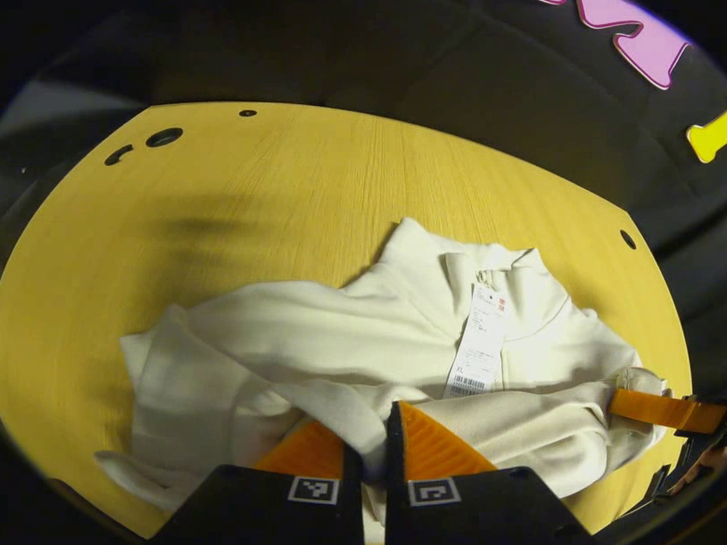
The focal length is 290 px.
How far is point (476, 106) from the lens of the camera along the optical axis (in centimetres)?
33.0

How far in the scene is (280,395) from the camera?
128 millimetres

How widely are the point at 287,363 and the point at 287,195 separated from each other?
0.18 metres

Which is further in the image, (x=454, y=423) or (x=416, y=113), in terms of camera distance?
(x=416, y=113)

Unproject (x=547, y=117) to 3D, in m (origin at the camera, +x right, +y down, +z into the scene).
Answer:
(0.278, -0.278, 0.311)

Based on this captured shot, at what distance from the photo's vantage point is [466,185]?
318 mm

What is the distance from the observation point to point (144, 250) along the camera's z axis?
0.651 feet

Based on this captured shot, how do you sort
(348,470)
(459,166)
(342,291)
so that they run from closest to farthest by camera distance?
(348,470) < (342,291) < (459,166)

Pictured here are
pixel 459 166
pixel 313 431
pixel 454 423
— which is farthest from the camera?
pixel 459 166

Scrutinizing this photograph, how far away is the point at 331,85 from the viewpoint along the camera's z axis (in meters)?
0.33

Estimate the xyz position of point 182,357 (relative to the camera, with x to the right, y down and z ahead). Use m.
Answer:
(-0.109, 0.056, 0.139)

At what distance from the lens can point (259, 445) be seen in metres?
0.12

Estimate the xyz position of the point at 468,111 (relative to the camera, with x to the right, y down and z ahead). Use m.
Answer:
(0.152, -0.276, 0.342)

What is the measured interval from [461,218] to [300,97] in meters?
0.32

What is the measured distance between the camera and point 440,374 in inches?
7.35

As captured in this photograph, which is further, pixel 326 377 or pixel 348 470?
pixel 326 377

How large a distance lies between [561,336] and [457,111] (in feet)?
1.22

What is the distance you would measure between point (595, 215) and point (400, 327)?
0.46 m

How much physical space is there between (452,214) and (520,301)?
0.12m

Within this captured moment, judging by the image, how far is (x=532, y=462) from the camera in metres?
0.12

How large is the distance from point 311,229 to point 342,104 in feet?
0.91

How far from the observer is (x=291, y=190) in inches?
10.32

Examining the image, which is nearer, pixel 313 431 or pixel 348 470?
pixel 348 470
